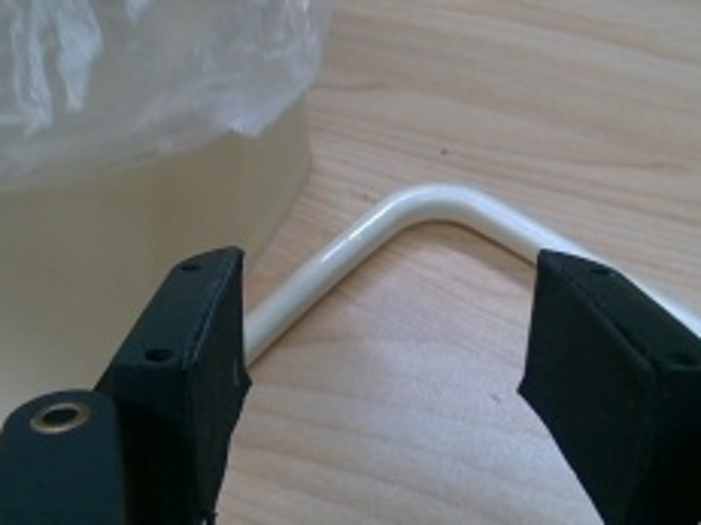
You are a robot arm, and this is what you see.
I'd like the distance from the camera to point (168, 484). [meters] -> Approximately 0.073 m.
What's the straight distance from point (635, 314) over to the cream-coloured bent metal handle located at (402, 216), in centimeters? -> Approximately 13.4 cm.
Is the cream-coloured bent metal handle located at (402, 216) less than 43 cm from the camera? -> Yep.
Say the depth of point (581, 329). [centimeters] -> Approximately 8.9 cm.
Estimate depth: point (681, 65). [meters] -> Approximately 0.257 m.
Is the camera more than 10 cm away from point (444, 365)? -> Yep.
